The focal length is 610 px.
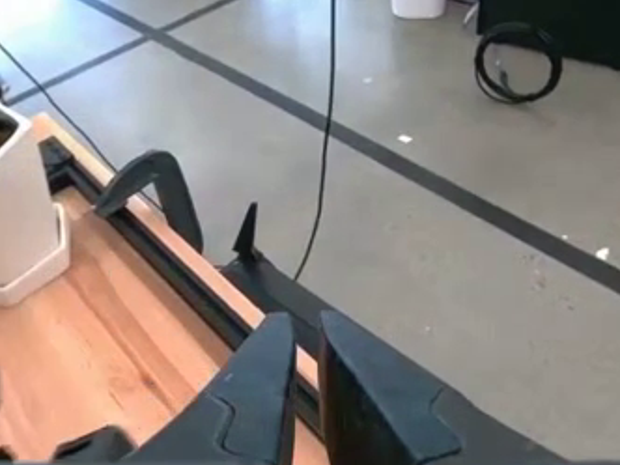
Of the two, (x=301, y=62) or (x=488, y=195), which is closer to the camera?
(x=488, y=195)

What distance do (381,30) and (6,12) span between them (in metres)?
2.286

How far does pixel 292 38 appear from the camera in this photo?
109.16 inches

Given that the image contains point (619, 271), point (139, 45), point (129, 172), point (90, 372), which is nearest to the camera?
point (90, 372)

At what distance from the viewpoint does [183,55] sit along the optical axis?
9.065 ft

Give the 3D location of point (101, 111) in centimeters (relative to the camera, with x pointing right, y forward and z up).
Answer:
(-89.2, 248.6, 51.8)

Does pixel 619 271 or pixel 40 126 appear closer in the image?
pixel 40 126

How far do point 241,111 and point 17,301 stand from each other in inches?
75.32

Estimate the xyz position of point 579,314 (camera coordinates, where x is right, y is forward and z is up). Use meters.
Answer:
(0.650, 1.531, -0.200)

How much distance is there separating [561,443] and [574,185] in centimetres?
85.3

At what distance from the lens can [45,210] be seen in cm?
52.6

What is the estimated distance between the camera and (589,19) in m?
2.225

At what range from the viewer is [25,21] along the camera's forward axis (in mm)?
3288

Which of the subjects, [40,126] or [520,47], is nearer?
[40,126]

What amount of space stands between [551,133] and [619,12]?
0.513 m

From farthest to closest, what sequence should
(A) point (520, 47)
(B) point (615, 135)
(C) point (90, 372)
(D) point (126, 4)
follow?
(D) point (126, 4)
(A) point (520, 47)
(B) point (615, 135)
(C) point (90, 372)

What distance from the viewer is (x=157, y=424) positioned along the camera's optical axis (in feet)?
1.436

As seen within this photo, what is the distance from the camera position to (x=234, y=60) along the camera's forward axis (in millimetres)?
2669

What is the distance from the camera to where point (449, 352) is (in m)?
1.484

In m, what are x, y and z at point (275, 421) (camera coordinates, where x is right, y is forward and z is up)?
(-0.004, 0.066, -0.021)

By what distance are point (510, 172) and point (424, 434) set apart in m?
1.982

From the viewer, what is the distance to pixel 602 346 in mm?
1462

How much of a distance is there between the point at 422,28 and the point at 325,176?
106.5 centimetres
